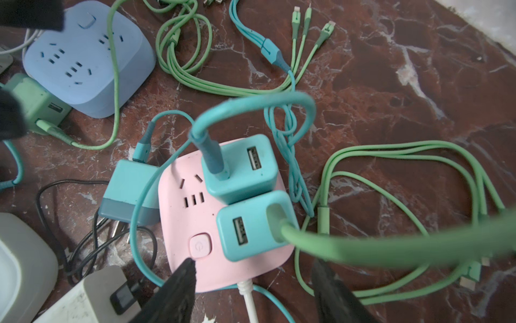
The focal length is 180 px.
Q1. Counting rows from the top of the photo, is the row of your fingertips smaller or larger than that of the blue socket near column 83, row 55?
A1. larger

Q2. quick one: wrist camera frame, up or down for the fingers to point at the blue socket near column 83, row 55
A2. up

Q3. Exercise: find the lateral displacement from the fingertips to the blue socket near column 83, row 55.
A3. left: 15.9 cm

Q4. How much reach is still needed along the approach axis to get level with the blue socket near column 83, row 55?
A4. 14.0 cm

